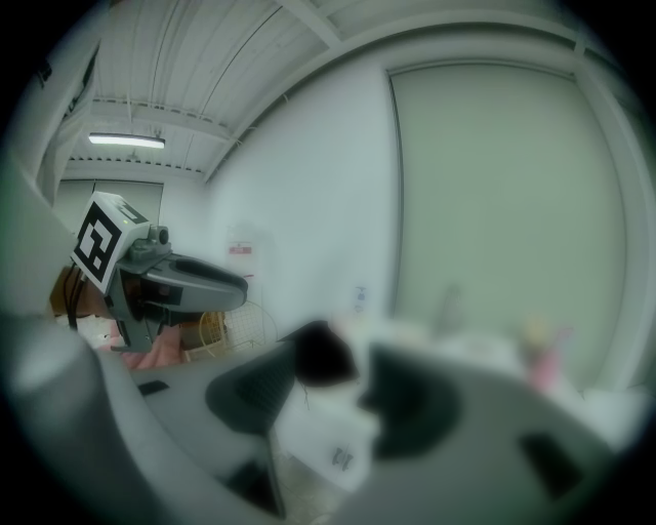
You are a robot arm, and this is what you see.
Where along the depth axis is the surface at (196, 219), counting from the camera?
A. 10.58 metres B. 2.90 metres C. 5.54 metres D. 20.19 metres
B

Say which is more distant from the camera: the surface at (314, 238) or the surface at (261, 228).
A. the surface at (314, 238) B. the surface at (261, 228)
B

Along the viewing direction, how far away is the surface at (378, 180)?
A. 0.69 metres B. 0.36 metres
A

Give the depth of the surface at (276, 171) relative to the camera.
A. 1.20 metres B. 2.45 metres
A

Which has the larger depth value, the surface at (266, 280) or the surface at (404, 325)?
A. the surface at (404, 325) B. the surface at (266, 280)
B

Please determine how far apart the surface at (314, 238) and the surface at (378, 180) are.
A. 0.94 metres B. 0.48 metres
B

